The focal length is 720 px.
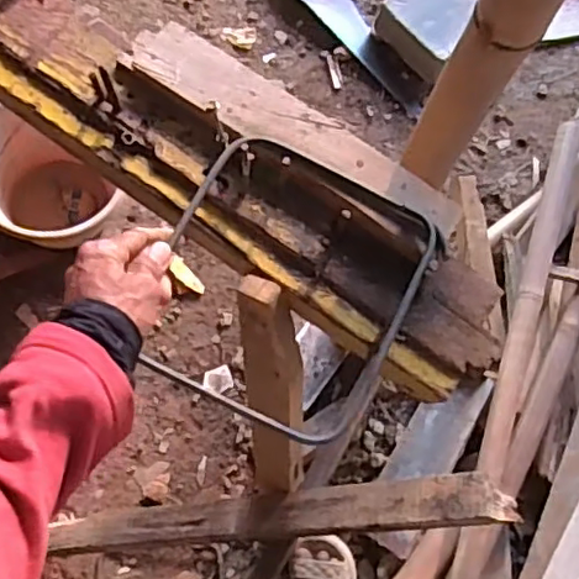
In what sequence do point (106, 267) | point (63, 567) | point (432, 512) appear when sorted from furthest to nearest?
point (63, 567) → point (432, 512) → point (106, 267)

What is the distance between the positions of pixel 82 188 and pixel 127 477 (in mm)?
594

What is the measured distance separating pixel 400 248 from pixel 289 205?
103 mm

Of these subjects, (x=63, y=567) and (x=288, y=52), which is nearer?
(x=63, y=567)

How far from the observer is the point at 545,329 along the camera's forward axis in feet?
4.696

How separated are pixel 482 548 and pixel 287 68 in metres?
1.145

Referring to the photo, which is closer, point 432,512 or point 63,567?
point 432,512

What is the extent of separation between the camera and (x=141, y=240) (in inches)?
21.68

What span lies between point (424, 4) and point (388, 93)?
22.8cm

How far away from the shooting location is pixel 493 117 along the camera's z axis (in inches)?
67.59

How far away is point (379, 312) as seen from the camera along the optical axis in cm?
61.0

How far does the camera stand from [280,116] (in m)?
0.639

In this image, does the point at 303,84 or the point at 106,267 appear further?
the point at 303,84

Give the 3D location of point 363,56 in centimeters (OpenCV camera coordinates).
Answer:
(18.0, -56.7, 173.4)

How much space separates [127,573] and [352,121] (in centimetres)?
107.1

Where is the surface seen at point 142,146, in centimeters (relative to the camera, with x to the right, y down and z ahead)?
(-13.2, -12.8, 64.6)

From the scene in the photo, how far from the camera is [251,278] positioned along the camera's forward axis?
24.39 inches

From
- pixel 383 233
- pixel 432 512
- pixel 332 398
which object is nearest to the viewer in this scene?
pixel 383 233

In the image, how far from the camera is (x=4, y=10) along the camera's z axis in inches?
26.93

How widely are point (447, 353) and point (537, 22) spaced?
27.3cm

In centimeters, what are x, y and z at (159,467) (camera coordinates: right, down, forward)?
(-24.6, 33.8, 138.0)

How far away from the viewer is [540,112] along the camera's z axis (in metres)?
1.738

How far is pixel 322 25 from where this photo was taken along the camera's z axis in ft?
5.802
